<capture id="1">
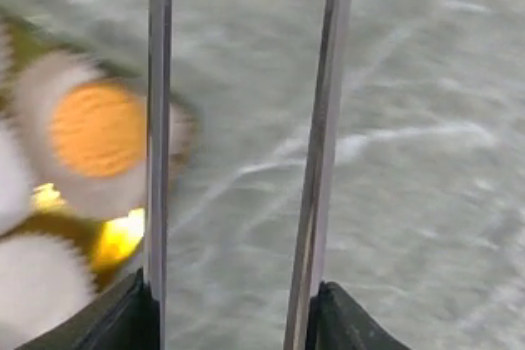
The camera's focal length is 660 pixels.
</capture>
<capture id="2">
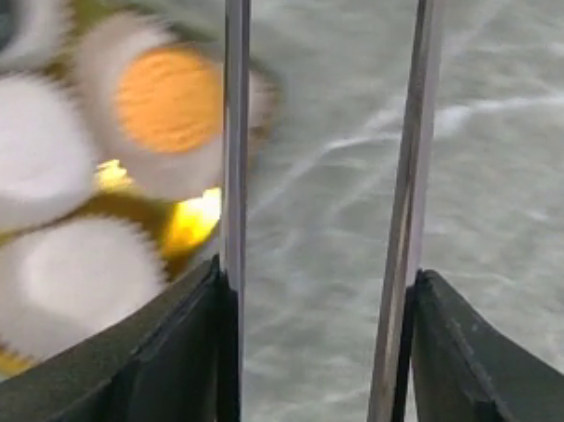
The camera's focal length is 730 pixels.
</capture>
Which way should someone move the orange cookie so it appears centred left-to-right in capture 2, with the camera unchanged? right
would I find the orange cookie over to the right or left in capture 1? left
